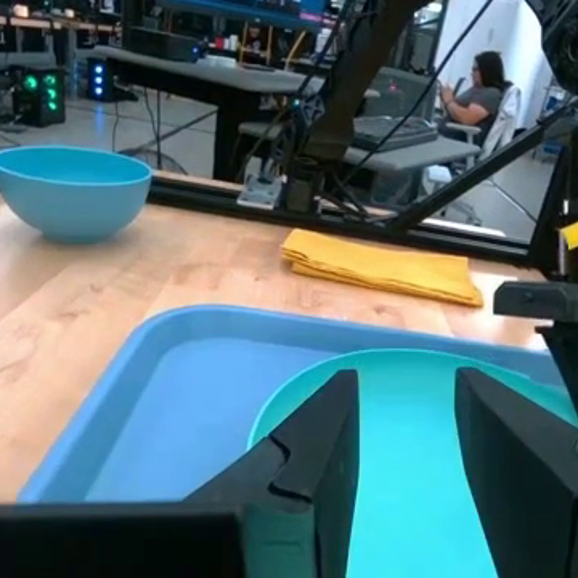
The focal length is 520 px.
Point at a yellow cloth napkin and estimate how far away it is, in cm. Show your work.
Location: (431, 275)
Edge pixels: (283, 249), (472, 282)
Apparent size = √((472 - 283)² + (282 - 249)²) = 192 px
True size ≈ 23.2 cm
Distance from the camera = focal length × true size / apparent size = 520 × 23.2 / 192 = 62.8 cm
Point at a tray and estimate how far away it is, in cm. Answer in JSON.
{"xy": [154, 434], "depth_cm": 31.7}
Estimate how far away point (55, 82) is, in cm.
462.6
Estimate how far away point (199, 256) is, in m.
0.58
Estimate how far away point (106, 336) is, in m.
0.41
